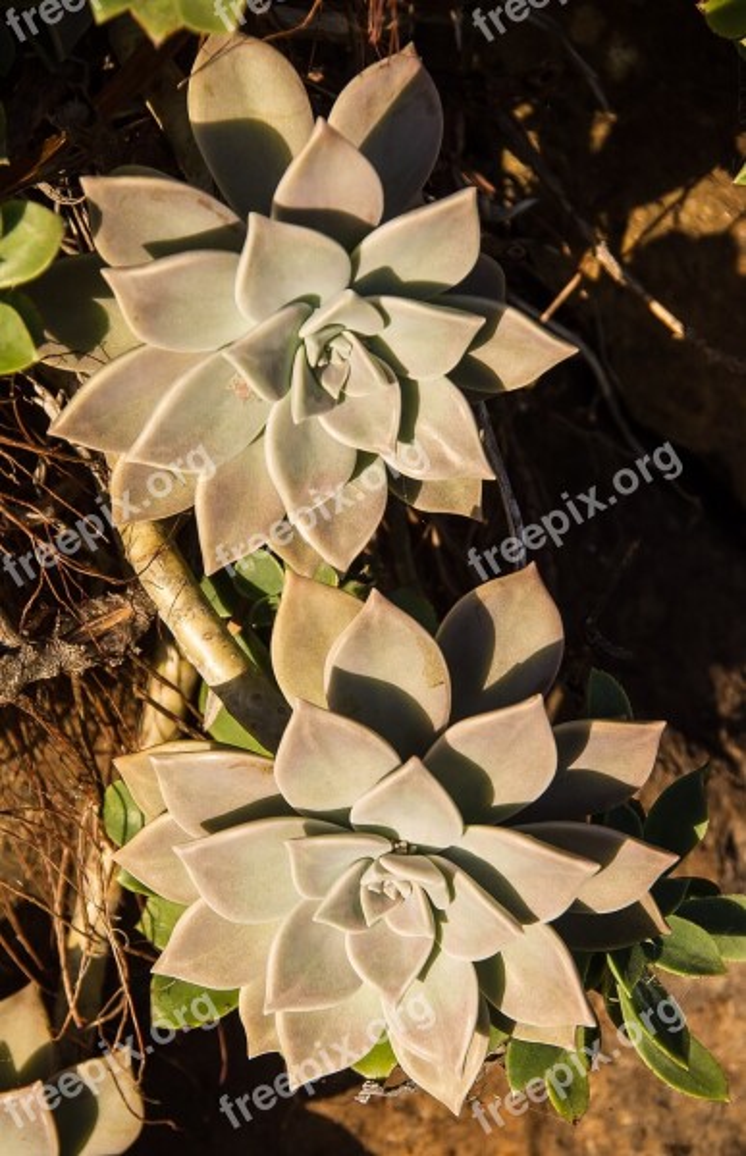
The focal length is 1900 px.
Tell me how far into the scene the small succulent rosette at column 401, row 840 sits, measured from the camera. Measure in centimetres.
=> 35.7 centimetres.
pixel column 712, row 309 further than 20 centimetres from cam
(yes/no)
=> Yes.
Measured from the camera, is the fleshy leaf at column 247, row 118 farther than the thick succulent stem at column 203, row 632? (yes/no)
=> No.
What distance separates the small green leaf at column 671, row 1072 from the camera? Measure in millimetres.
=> 389 millimetres.
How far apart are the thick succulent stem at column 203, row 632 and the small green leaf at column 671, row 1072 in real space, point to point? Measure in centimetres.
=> 13.3 centimetres.
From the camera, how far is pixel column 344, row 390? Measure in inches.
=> 14.1 inches.
